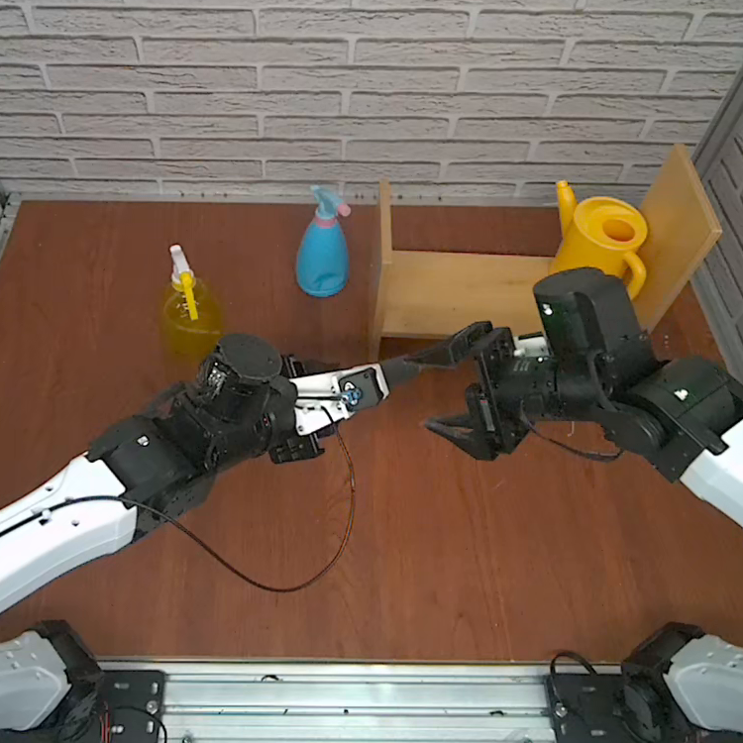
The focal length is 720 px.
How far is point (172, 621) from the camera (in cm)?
81.7
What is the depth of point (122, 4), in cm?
99.0
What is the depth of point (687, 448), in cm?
49.3
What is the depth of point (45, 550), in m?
0.481
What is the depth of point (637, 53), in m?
1.050
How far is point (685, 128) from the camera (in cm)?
115.0
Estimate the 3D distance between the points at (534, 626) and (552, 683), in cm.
6.0
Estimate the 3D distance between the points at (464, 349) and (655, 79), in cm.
67.8
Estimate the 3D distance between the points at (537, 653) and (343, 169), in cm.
75.5
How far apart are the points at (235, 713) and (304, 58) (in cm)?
84.0
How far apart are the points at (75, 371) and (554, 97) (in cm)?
83.0
